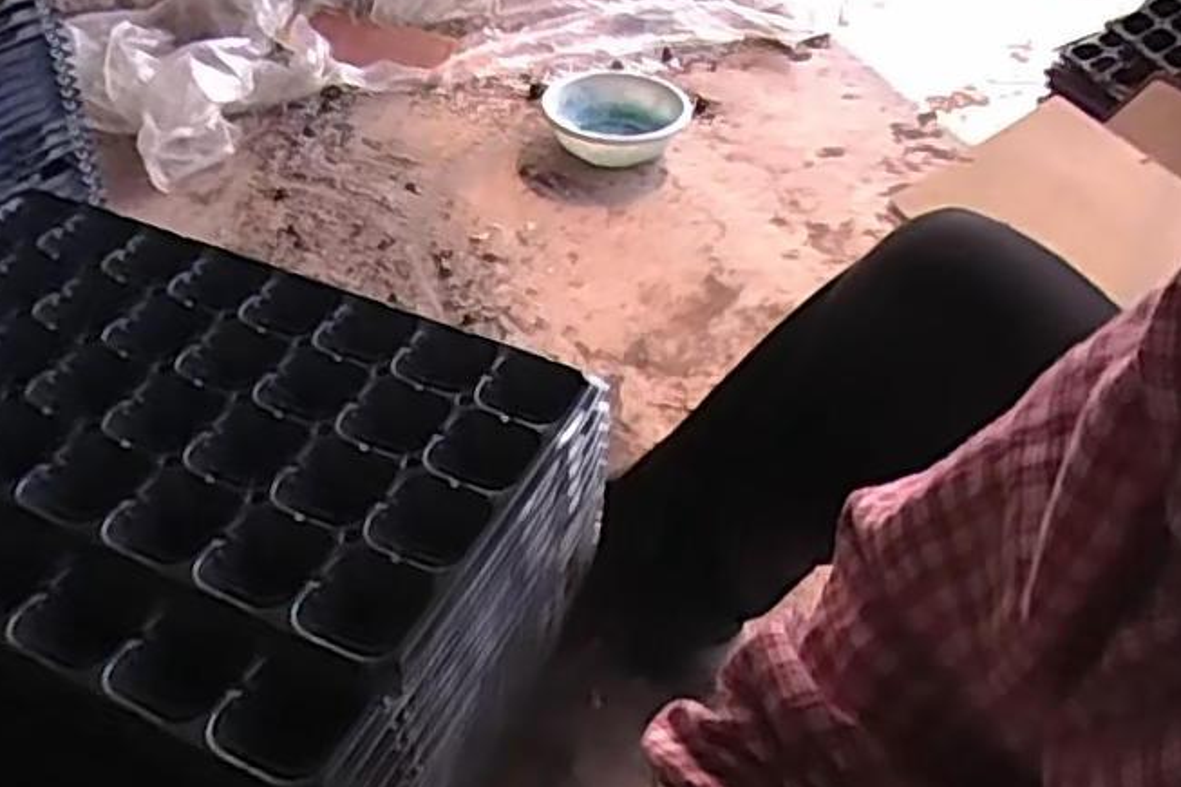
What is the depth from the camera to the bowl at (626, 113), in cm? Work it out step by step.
Opposite edges: (542, 112), (693, 112)
Real span parallel to the image plane ≈ 21.2 cm
Span in pixels = 693 - 542 = 151 px
Focal length ≈ 1060 px
Depth = focal length * real span / span in pixels = 1060 * 21.2 / 151 = 148.8 cm
